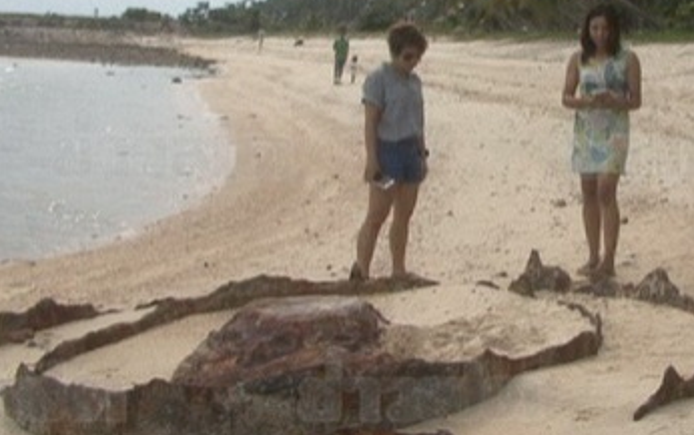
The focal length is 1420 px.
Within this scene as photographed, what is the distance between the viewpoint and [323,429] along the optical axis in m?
4.48

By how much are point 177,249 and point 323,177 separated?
13.6 ft

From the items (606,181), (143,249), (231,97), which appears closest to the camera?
(606,181)

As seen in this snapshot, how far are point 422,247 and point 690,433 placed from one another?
19.1 ft

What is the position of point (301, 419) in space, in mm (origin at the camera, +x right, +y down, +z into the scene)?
(-140, 634, 4481)

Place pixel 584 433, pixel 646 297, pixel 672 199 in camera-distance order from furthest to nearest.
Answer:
pixel 672 199, pixel 646 297, pixel 584 433

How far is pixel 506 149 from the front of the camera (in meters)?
15.7

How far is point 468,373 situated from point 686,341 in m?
1.07

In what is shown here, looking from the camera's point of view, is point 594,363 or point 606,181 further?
point 606,181

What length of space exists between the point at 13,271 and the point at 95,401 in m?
7.52

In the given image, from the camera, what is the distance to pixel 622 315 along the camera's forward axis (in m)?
5.72

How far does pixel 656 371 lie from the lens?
4.83 meters

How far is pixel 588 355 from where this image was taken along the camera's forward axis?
5.09 meters

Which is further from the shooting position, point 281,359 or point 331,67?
point 331,67

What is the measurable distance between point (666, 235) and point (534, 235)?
110 centimetres

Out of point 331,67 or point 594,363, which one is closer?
point 594,363

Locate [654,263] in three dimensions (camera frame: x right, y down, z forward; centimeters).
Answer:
(174, 26, 796)

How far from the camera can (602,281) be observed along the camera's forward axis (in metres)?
6.53

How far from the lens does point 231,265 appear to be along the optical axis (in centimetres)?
1076

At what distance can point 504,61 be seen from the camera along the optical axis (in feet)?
113

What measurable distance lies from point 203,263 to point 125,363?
5.88 m

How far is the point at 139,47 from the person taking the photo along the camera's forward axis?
251ft

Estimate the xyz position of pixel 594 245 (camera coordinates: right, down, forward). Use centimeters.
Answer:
(129, 15, 735)
